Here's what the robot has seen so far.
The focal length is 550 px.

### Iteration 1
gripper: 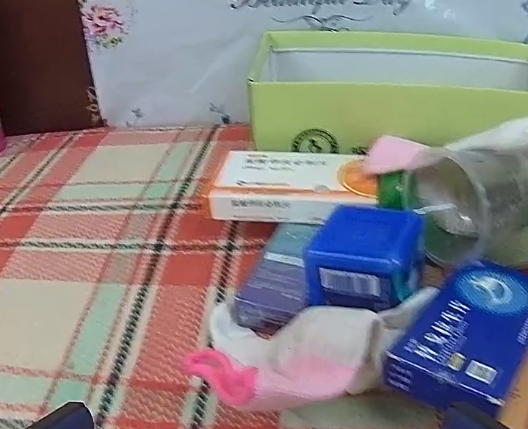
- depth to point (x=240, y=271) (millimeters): 358
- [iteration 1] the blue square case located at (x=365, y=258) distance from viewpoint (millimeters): 270
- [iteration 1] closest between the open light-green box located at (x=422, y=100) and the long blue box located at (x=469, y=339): long blue box

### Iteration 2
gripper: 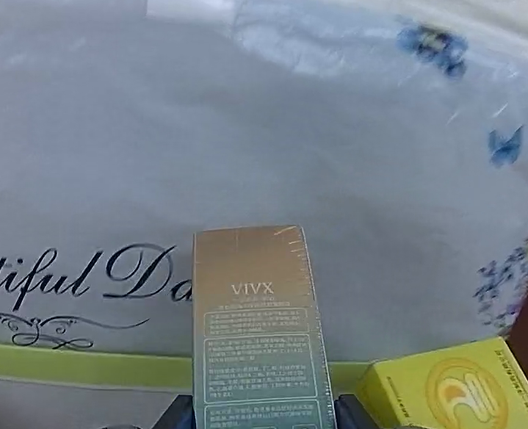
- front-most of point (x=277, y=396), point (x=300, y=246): point (x=277, y=396)
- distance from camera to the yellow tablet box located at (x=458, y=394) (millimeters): 177
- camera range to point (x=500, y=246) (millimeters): 243
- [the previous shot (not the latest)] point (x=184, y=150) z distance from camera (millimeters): 509
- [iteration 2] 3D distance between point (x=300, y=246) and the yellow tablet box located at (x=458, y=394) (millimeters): 79

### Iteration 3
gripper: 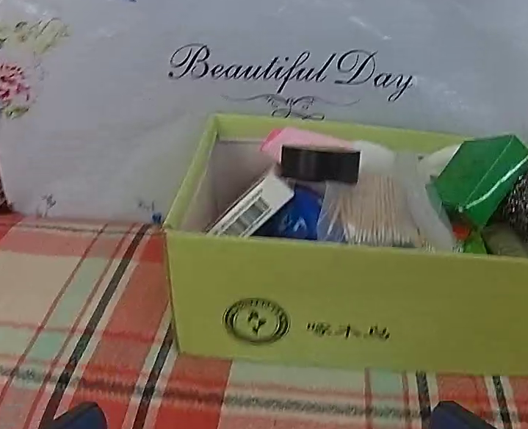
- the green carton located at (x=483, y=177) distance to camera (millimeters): 306
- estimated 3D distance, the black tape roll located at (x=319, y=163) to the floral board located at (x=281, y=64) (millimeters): 104
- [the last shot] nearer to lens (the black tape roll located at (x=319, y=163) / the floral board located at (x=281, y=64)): black tape roll
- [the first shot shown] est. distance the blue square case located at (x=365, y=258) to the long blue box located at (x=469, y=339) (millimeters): 67
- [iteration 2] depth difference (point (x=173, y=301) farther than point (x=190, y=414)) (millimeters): 95
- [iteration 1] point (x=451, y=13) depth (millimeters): 498
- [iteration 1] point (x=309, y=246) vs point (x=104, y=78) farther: point (x=104, y=78)
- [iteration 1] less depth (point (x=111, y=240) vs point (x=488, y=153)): point (x=488, y=153)
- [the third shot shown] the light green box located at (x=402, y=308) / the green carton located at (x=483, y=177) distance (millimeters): 96
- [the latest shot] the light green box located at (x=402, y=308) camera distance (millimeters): 279
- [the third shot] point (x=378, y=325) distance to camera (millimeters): 287
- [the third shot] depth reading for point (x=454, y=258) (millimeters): 260
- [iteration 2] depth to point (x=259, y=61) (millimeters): 187
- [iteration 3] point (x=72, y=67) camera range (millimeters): 383
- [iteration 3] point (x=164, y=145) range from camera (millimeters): 415
